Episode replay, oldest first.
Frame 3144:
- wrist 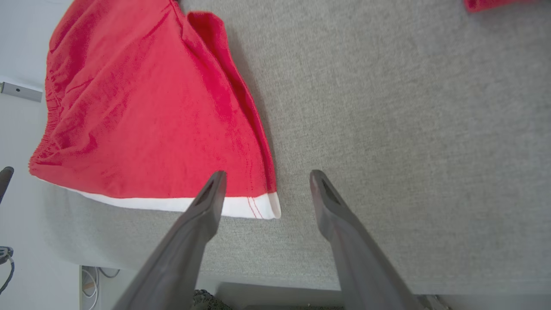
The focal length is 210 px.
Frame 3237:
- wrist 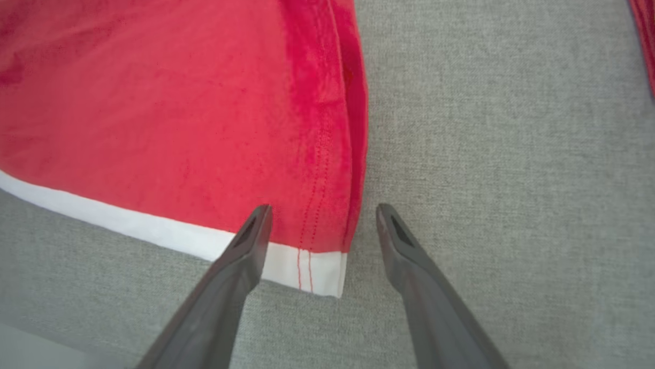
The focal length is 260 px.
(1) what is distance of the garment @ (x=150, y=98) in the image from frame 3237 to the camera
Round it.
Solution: Roughly 13 centimeters.
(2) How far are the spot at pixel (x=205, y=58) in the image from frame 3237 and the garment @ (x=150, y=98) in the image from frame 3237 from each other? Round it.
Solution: Roughly 4 centimeters.
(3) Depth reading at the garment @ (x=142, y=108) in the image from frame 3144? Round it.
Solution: Roughly 20 centimeters.
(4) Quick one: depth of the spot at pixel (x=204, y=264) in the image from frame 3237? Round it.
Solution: Roughly 12 centimeters.
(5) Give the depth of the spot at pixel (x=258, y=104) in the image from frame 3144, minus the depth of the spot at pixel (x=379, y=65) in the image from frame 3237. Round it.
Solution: 3 centimeters.
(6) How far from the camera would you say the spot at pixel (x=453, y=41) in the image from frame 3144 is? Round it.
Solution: Roughly 10 centimeters.
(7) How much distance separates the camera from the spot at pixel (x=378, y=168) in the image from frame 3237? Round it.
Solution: Roughly 11 centimeters.
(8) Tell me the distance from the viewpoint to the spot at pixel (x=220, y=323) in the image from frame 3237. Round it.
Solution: Roughly 7 centimeters.
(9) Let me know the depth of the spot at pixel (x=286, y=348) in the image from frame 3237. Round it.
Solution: Roughly 11 centimeters.
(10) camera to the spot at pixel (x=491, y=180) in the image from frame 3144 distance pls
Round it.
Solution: Roughly 10 centimeters.
